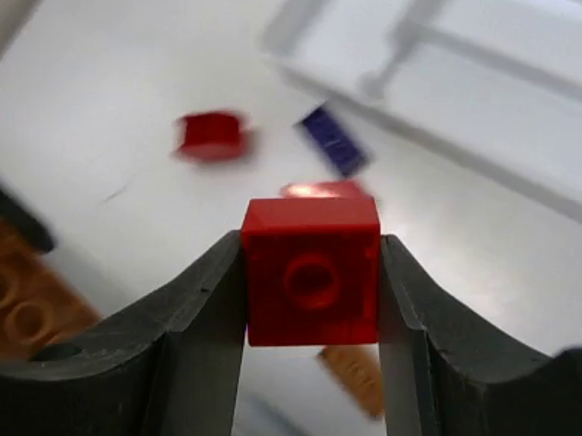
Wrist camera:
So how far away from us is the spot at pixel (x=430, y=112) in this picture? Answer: 46.0 centimetres
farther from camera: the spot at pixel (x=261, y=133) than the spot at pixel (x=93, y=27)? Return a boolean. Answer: false
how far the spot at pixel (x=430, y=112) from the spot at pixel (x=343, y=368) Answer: 20.8 centimetres
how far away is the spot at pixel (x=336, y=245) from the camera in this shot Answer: 13.5 centimetres
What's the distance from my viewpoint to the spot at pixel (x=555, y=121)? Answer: 41.8 centimetres
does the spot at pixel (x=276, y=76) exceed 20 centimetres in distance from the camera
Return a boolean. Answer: true
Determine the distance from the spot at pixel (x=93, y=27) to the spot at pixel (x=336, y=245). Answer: 59.7 centimetres
